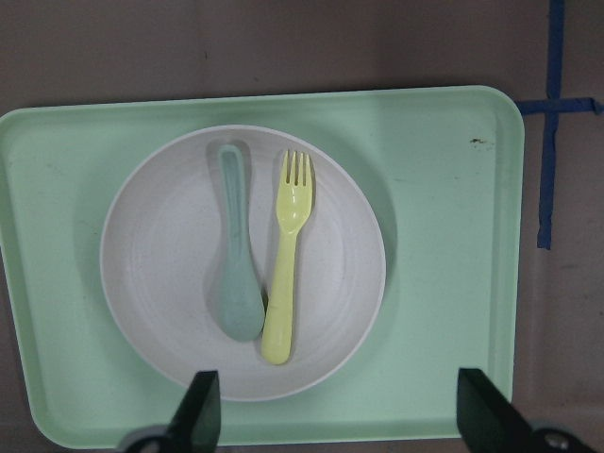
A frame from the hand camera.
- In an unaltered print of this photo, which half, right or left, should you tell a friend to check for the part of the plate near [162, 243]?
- Left.
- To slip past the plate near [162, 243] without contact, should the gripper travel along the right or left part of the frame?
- Right.
